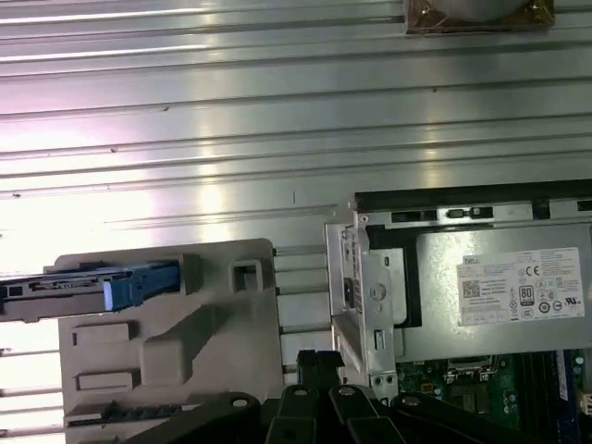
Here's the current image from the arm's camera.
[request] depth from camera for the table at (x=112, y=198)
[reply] Close to 374 mm.
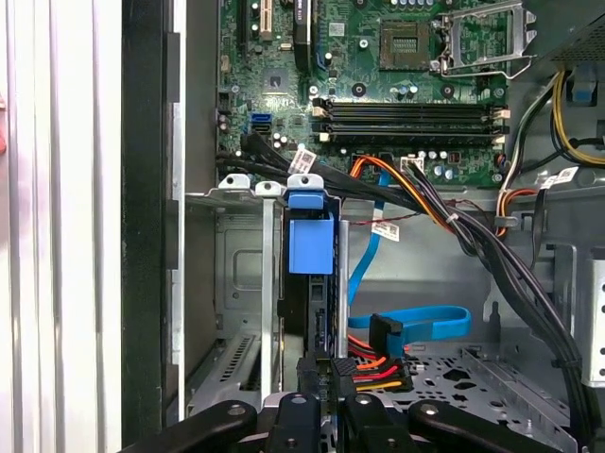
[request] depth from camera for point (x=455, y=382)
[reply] Close to 279 mm.
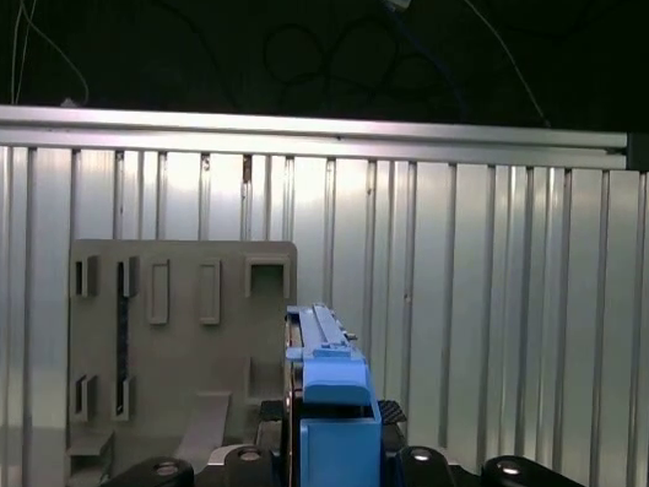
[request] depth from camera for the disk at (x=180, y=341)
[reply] Close to 444 mm.
